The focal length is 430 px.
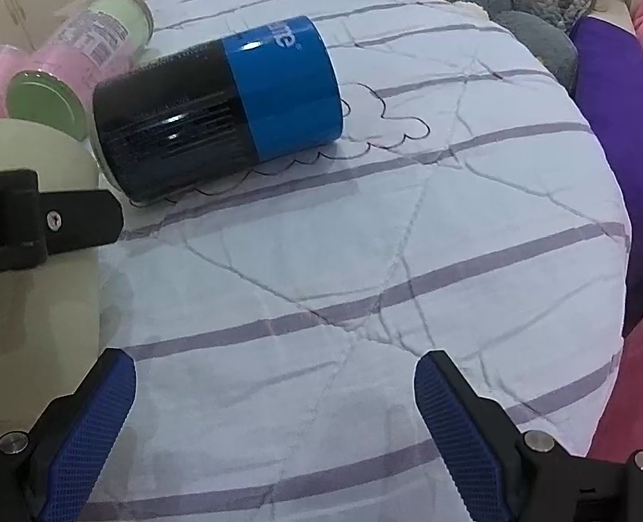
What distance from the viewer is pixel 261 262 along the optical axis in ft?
0.56

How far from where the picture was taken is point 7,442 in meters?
0.06

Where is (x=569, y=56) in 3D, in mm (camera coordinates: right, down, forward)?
(420, -326, 560)

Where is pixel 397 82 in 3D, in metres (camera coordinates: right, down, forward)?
(0.048, -0.107, 0.241)

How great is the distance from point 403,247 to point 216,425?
0.319 ft

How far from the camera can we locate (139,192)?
0.592 ft

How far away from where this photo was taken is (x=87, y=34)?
0.735 feet

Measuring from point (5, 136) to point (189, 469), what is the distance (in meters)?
0.12

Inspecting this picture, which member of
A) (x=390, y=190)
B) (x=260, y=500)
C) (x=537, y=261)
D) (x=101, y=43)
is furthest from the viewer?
(x=101, y=43)

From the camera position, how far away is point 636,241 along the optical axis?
1.251 feet

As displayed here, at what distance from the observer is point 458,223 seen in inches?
6.87

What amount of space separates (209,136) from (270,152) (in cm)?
3.0

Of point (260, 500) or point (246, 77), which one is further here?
point (246, 77)

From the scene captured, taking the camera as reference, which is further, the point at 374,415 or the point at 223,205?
the point at 223,205

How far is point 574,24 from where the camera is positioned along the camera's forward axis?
2.104 ft

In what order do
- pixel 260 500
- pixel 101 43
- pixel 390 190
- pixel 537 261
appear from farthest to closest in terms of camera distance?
1. pixel 101 43
2. pixel 390 190
3. pixel 537 261
4. pixel 260 500

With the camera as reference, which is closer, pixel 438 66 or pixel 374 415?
pixel 374 415

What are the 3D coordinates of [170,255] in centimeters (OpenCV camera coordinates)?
(-6.5, -0.2, 17.7)

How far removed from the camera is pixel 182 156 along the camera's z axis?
0.564 feet

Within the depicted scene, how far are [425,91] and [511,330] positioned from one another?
0.498ft

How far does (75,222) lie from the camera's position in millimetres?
110

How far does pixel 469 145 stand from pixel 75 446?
8.09 inches

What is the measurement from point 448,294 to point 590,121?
18.23 inches
